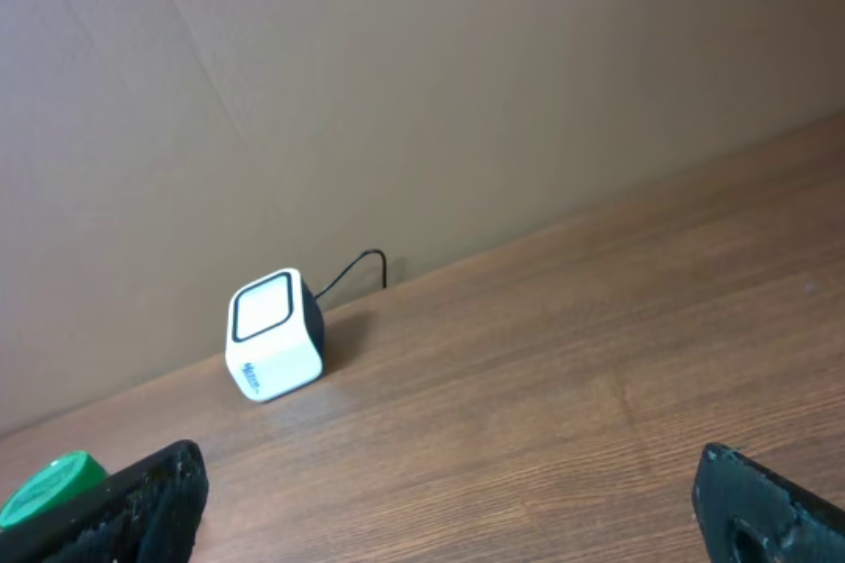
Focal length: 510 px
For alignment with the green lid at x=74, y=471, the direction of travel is left.
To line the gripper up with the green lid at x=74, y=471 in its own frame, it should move 283 mm left and 215 mm down.
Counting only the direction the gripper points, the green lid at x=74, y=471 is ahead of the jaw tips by 208 mm.
